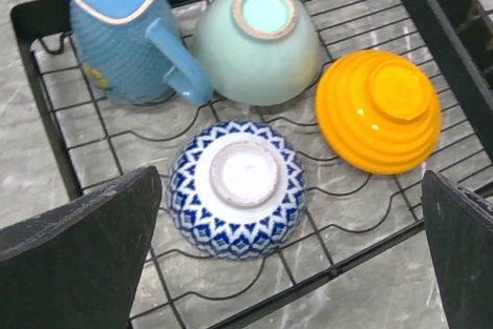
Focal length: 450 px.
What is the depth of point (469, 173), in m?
0.464
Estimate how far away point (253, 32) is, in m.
0.365
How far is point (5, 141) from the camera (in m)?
0.377
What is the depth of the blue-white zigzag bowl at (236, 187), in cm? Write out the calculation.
Actual size: about 10.7 cm
Edges: (236, 120), (236, 259)
Size in pixels = 259 - 120 = 139 px
Distance from the camera = focal length * actual size / size in pixels = 450 * 10.7 / 139 = 34.6 cm
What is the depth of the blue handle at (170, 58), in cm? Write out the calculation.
Actual size: about 7.4 cm
Edges: (146, 29), (206, 101)
Size in pixels = sqrt((206 - 146)^2 + (101 - 29)^2) = 94 px
Distance from the camera = focal length * actual size / size in pixels = 450 * 7.4 / 94 = 35.4 cm
